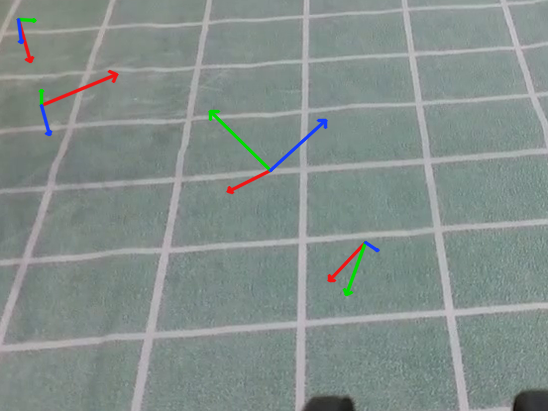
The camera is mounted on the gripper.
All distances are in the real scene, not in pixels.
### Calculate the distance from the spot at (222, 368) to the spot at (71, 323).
I'd say 5.6 cm.

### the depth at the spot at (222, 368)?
27.9 cm or so.

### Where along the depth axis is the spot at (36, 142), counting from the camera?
Close to 38.3 cm.

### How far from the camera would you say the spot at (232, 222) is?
Maybe 32.9 cm.

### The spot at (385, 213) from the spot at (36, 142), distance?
Estimated: 15.1 cm.

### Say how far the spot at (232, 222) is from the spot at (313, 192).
Looks like 3.2 cm.

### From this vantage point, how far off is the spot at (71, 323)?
About 30.3 cm.

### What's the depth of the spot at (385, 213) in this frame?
Roughly 32.1 cm.

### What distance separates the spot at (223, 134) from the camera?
Estimated at 37.0 cm.

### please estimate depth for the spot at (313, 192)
The spot at (313, 192) sits about 33.6 cm away.

